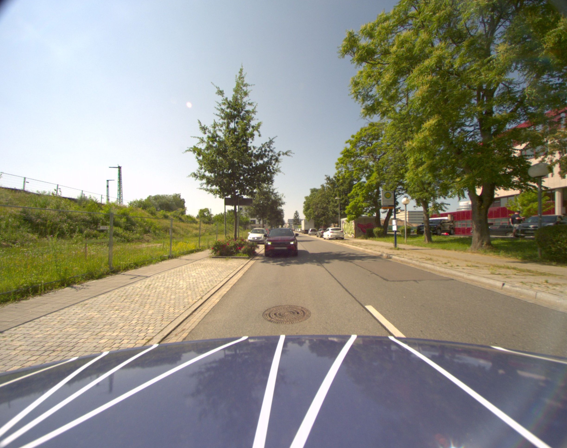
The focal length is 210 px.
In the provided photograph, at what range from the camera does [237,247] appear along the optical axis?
11535 mm

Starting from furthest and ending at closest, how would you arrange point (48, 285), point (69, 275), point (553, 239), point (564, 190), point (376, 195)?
point (564, 190), point (376, 195), point (553, 239), point (69, 275), point (48, 285)

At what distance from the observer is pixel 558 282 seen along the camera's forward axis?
536 cm

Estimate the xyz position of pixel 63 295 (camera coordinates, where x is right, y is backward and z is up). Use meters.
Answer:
(-5.37, -5.09, -1.74)

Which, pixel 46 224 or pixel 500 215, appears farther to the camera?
pixel 500 215

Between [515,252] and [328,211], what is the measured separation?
1264 inches

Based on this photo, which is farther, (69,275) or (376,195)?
(376,195)

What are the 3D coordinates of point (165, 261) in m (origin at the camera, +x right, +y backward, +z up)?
(-5.57, -9.93, -1.79)

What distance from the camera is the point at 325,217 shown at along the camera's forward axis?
47292mm

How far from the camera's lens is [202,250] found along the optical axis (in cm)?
1383

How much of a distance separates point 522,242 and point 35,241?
27.5m

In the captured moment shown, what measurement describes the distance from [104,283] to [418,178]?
50.0 feet

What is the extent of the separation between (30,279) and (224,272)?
4.88 metres

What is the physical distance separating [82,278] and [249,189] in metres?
8.60

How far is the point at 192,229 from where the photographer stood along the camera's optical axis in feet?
127

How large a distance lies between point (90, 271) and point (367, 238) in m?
24.3

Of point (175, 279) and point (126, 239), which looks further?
point (126, 239)

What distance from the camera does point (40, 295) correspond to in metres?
4.90

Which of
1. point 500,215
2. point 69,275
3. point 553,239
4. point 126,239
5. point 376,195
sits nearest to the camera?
point 69,275

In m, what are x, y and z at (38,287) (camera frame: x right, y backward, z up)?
(-5.88, -5.01, -1.51)

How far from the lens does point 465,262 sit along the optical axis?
839cm

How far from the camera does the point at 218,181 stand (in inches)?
421

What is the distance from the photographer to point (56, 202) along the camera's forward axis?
16790 mm
